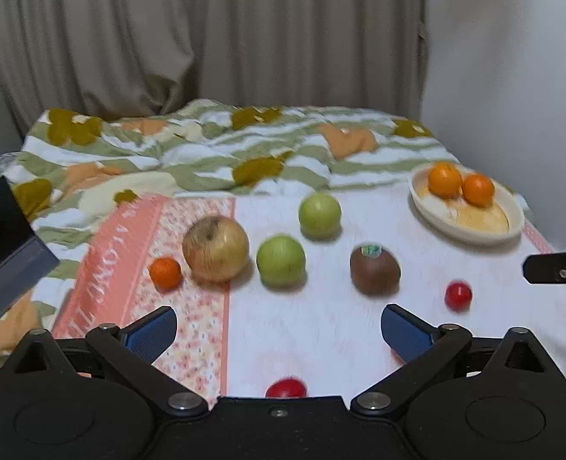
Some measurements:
In this photo, of the spot at pixel (56, 241) and the spot at pixel (465, 152), the more distant one is the spot at pixel (465, 152).
The spot at pixel (56, 241) lies at a distance from the spot at pixel (368, 251) of about 30 inches.
The segment joining the spot at pixel (278, 86) and the spot at pixel (204, 330) has a length of 55 inches.
The camera's distance to the spot at pixel (204, 330) comes out to 12 inches.
Of the spot at pixel (278, 86) and the spot at pixel (368, 251), nearest the camera position is the spot at pixel (368, 251).
The camera sees the spot at pixel (333, 51) at a depth of 53 inches.
